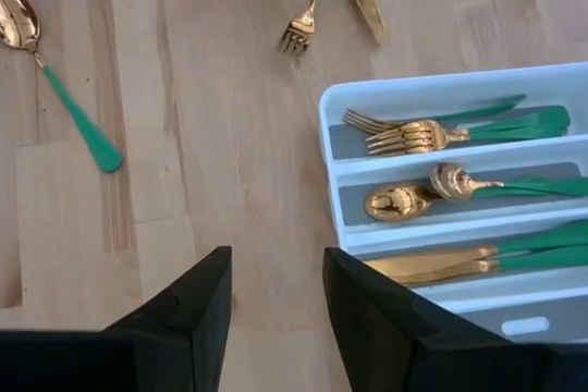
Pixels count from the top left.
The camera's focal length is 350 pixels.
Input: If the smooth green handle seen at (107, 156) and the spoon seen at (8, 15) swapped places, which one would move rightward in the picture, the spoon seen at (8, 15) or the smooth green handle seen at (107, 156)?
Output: the spoon
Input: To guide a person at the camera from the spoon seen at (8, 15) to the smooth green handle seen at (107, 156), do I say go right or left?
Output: right
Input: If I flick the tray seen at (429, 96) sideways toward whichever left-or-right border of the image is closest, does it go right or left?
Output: right
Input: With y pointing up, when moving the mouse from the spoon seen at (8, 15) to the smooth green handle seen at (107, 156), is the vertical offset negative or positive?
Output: negative
